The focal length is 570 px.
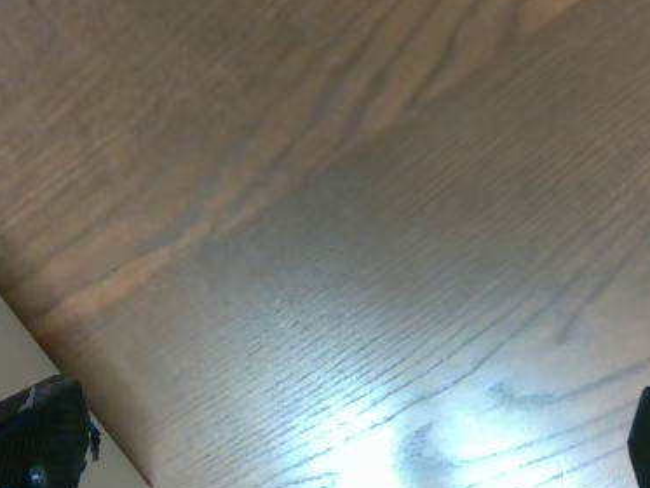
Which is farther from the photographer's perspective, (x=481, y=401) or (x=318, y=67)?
(x=481, y=401)

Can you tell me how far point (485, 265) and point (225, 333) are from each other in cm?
17.3

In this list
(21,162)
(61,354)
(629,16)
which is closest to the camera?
(629,16)

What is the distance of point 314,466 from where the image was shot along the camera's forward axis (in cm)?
39.2

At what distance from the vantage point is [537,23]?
320 mm

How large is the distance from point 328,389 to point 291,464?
61mm

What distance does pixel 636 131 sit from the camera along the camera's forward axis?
33.0 cm

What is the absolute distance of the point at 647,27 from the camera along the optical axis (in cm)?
31.6

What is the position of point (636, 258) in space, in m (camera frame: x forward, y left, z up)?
(0.347, -0.197, -0.009)

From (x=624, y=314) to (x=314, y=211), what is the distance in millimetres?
209

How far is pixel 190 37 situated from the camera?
0.337 meters

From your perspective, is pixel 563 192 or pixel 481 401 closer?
pixel 563 192

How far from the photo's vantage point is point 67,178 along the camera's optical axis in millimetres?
361

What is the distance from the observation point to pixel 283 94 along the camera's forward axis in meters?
0.340

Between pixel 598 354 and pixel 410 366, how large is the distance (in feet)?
0.403

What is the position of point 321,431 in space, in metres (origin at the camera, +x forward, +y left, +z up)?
(0.386, 0.002, -0.126)

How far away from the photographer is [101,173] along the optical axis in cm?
35.8

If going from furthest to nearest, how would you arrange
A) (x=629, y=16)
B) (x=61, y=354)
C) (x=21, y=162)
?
(x=61, y=354) → (x=21, y=162) → (x=629, y=16)

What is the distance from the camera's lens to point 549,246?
1.143 feet

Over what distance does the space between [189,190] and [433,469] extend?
0.247 meters

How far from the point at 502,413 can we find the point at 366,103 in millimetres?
222

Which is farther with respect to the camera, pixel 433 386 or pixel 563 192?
pixel 433 386

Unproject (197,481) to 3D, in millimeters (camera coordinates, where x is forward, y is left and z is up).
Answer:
(401, 87, -164)
